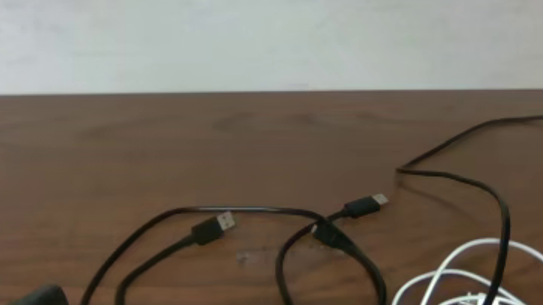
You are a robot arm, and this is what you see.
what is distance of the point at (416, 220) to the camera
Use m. 0.400
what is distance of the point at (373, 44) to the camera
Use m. 0.603
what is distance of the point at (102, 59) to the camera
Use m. 0.586
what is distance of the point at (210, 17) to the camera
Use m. 0.571
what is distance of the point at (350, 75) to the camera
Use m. 0.622
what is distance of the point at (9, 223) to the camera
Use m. 0.395
